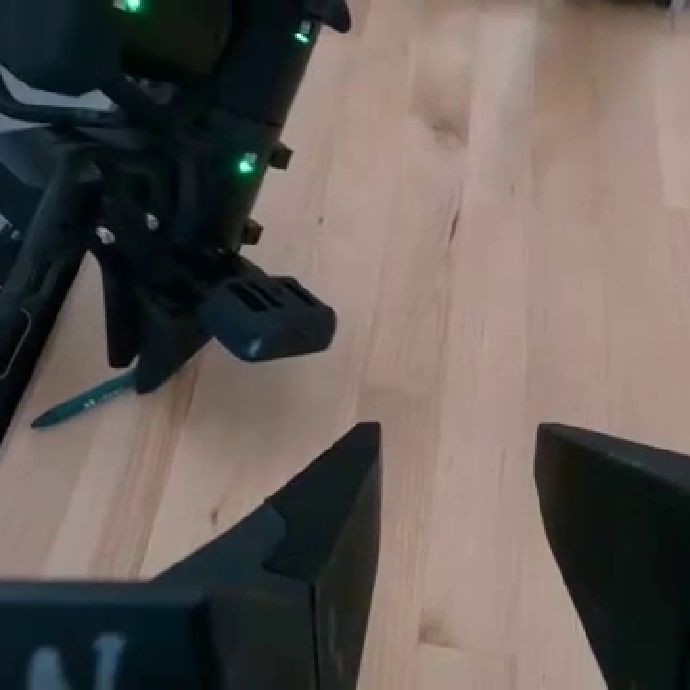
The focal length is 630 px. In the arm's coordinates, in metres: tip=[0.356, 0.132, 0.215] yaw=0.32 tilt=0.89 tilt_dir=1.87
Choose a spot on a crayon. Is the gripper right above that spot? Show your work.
Crayon: pixel (83, 401)
Where the gripper would land: (407, 612)
Error right in the image ≈ -0.181 m
Error up in the image ≈ 0.108 m
Image right, in the arm's axes = (cos(yaw), sin(yaw)) = (cos(0.32), sin(0.32)) = (0.949, 0.315)
Image up, in the arm's axes = (-sin(yaw), cos(yaw)) = (-0.315, 0.949)
Move = error right × image right + error up × image up = -0.181 × (0.949, 0.315) + 0.108 × (-0.315, 0.949) = (-0.206, 0.045) m
Goal = tip + move = (0.356, 0.132) + (-0.206, 0.045) = (0.150, 0.177) m
Distance to move = √((-0.206)² + 0.045²) = 0.211 m
Lined up (within 0.02 m)? 0.211 ≥ 0.02, so no
